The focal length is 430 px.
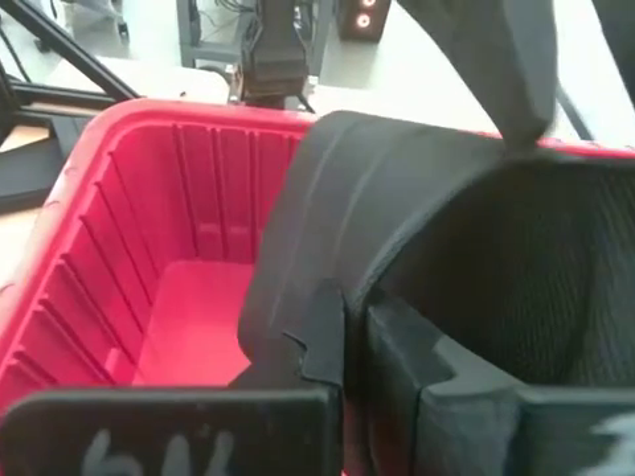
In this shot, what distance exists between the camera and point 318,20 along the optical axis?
197.2 cm

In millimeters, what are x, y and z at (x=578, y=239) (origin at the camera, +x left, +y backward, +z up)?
(-76, -128, -1)

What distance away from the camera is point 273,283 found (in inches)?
5.80

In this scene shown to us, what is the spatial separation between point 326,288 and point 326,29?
214.5cm

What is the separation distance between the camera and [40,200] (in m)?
0.494

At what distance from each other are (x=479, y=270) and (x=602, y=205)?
0.039 metres

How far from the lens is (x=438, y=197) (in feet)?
0.299

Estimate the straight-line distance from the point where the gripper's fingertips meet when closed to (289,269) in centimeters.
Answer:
3.5

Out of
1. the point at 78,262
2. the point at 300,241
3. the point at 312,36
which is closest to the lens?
the point at 300,241

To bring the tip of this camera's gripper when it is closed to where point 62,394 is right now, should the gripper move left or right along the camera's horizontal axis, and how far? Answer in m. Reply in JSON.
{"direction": "left", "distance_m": 0.028}

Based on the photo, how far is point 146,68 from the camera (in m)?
0.701

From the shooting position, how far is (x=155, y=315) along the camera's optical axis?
44.8 cm

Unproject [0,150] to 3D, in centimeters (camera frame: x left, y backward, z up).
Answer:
(42.4, -55.6, 11.8)

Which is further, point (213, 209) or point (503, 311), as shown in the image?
point (213, 209)

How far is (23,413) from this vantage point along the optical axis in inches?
1.37

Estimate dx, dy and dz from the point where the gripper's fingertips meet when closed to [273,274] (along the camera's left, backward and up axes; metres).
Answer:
(0.022, -0.039, 0.006)

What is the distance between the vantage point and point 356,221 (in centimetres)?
11.0

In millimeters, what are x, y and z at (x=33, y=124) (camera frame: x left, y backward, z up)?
(397, -584, 158)

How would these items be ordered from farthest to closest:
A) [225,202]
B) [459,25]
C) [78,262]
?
1. [225,202]
2. [78,262]
3. [459,25]

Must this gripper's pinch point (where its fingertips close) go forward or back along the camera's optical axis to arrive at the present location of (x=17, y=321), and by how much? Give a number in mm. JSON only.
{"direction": "forward", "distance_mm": 120}

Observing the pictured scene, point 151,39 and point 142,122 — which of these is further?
point 151,39

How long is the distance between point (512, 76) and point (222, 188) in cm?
33.8

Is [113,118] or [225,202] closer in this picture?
[113,118]

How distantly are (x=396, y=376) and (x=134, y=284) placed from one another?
38.0 centimetres

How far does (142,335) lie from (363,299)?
1.291 feet

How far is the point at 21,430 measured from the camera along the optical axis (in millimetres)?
35
